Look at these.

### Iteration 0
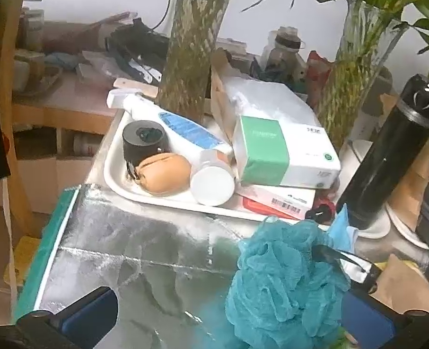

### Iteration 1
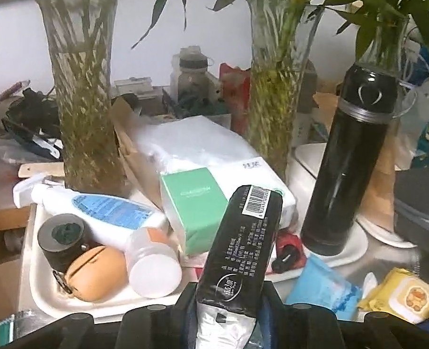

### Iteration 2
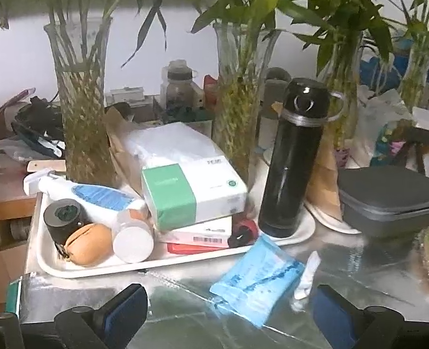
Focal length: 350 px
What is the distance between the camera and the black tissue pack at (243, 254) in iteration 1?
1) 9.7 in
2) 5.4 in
2
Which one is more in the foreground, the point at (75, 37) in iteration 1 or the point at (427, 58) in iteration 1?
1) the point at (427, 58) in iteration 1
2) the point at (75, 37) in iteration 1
2
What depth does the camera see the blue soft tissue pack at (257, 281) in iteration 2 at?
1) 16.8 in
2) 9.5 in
1
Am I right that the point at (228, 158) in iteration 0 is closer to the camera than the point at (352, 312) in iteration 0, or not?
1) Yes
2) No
2
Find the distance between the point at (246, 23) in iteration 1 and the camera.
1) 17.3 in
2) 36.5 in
2
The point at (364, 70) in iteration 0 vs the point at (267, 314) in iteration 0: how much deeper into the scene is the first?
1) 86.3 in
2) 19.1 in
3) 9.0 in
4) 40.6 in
3
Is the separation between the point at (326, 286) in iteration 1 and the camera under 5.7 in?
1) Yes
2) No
2
